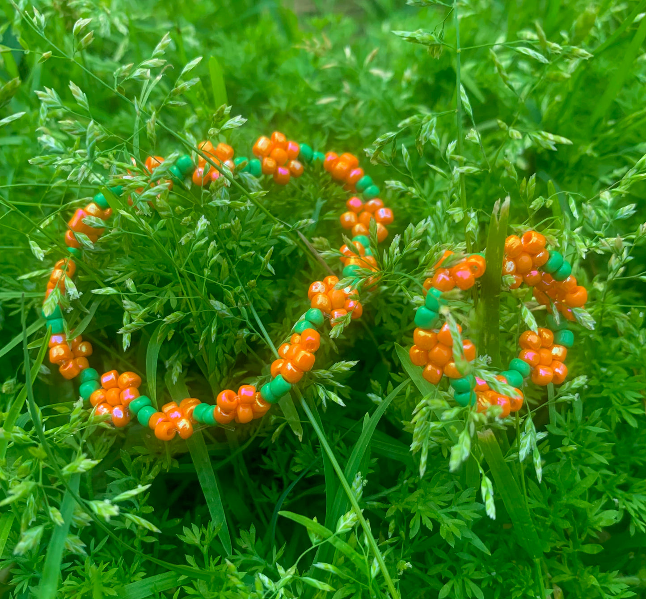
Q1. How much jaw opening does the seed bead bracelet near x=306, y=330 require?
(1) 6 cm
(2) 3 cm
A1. (1) 6 cm

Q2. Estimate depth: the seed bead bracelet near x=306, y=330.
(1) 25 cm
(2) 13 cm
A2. (2) 13 cm

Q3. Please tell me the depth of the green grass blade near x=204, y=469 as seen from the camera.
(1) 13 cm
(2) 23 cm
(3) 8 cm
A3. (1) 13 cm

